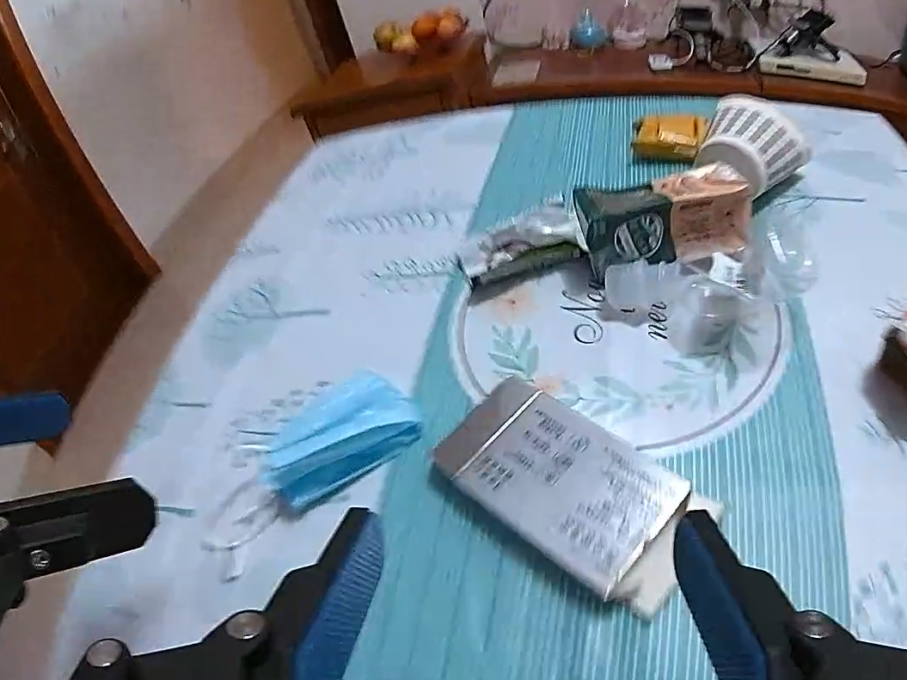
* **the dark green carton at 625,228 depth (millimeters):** 303
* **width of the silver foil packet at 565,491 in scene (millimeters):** 61
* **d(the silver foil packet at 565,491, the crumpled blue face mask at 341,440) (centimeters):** 12
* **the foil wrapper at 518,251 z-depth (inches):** 14
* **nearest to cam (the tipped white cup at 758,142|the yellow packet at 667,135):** tipped white cup
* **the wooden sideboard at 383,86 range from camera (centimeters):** 124
